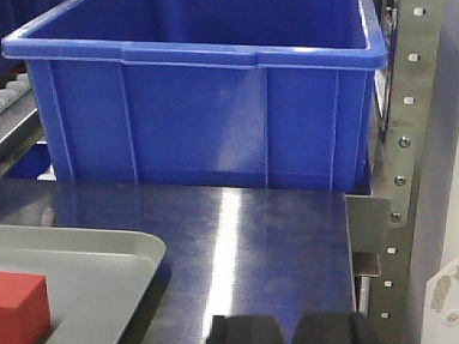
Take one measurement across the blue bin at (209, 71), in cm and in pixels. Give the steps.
Real span ≈ 32.0 cm
Endpoints: (28, 65), (373, 78)
Span in pixels = √((373 − 28)² + (78 − 65)²) = 345 px
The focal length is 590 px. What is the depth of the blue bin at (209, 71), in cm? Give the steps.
Depth = focal length × real span ÷ span in pixels = 590 × 32.0 ÷ 345 = 54.7 cm
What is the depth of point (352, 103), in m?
0.57
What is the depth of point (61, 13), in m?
0.62
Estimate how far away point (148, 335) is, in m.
0.37
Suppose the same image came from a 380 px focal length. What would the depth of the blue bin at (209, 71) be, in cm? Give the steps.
Depth = focal length × real span ÷ span in pixels = 380 × 32.0 ÷ 345 = 35.2 cm
